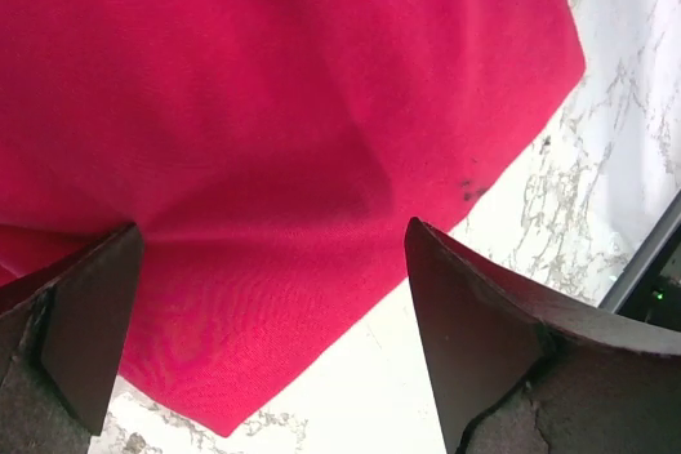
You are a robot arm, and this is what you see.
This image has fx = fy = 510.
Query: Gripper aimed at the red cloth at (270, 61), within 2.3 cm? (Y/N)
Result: N.
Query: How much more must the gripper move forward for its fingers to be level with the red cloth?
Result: About 3.1 cm.
